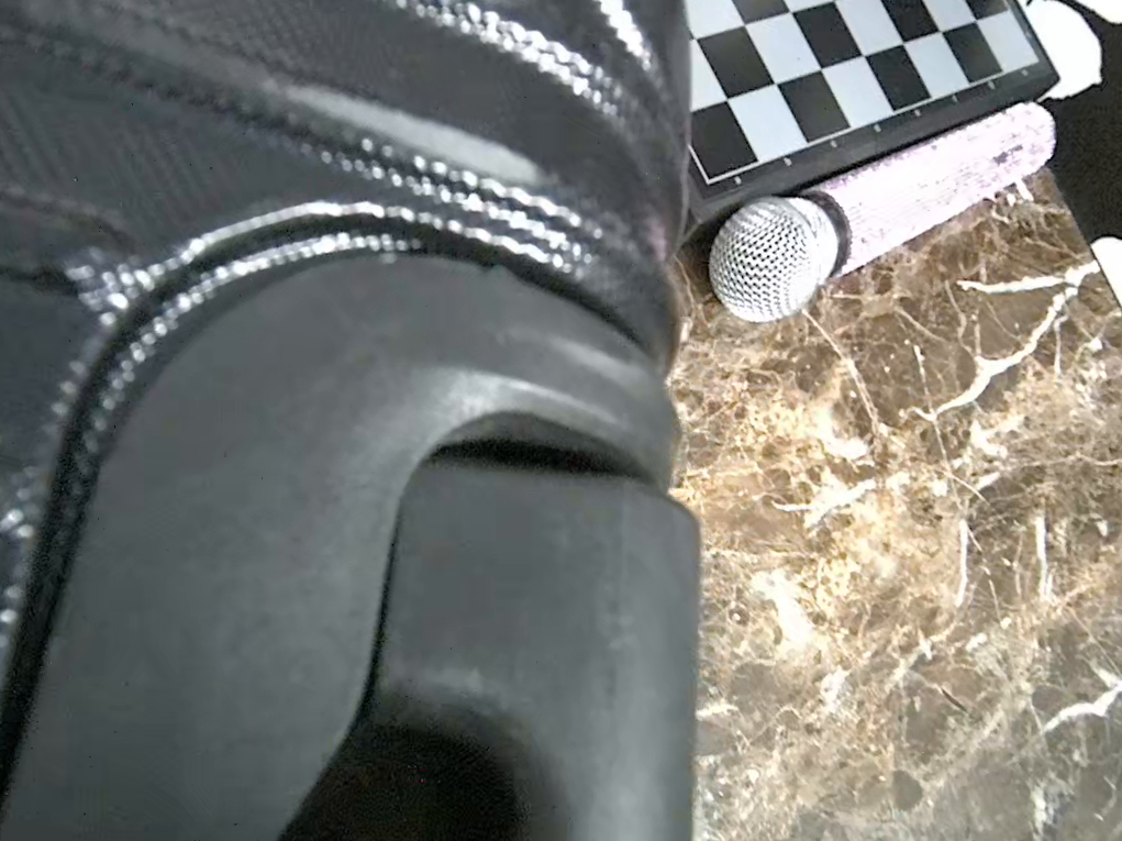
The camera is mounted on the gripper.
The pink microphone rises 45 mm from the table.
